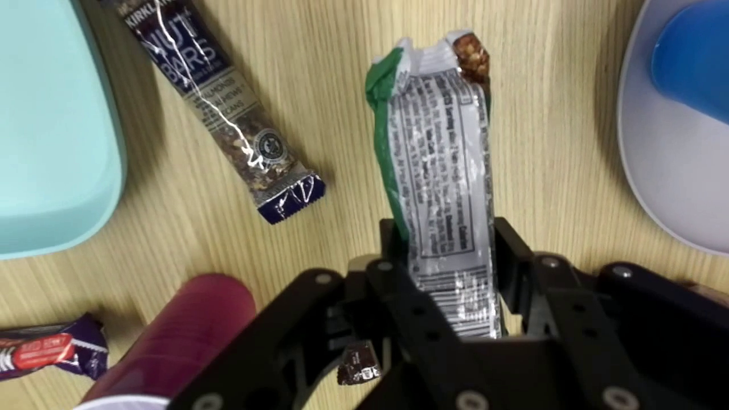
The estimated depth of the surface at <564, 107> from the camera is 258 mm.
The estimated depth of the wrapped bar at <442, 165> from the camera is 135 mm.
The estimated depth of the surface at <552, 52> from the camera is 244 mm.
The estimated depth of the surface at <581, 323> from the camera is 89 mm.
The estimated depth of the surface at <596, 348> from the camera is 82 mm.
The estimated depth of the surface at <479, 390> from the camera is 71 mm.
